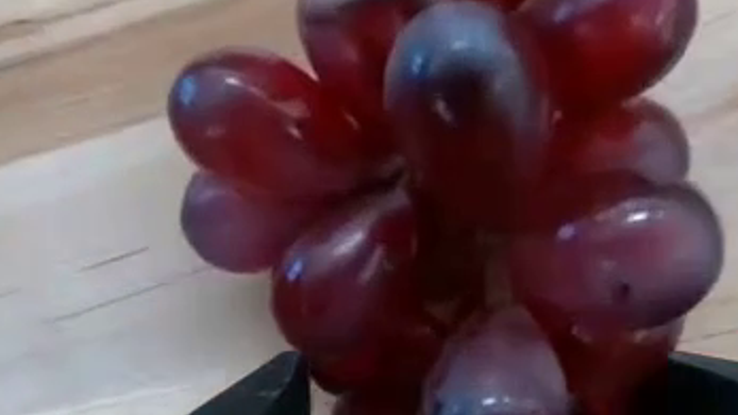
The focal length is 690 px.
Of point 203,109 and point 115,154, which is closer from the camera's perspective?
point 203,109

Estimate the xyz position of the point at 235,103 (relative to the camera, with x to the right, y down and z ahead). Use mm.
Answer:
(-15, -12, 80)

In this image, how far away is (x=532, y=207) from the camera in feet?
0.237

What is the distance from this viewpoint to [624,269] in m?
0.065

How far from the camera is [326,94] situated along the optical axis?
81mm

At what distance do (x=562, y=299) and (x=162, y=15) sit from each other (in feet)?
0.268

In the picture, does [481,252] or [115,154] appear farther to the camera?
[115,154]

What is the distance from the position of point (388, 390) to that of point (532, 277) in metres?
0.026

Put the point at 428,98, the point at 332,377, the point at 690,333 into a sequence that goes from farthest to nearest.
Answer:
the point at 690,333 > the point at 332,377 > the point at 428,98

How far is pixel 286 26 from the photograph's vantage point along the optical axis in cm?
11.4

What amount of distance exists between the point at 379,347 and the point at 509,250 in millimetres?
20

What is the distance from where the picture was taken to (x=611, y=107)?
0.074 meters

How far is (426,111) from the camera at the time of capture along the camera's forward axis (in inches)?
2.65

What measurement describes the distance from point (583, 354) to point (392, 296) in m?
0.023

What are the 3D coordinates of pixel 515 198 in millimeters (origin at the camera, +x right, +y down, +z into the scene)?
(16, -1, 72)

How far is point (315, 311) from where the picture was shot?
0.268 feet

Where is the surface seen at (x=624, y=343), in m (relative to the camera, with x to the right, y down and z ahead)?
(0.030, 0.016, 0.078)

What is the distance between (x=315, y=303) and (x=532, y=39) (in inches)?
1.50

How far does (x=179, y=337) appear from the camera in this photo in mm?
122

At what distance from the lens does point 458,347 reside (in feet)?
0.247

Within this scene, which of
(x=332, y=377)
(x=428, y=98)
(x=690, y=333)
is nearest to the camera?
(x=428, y=98)
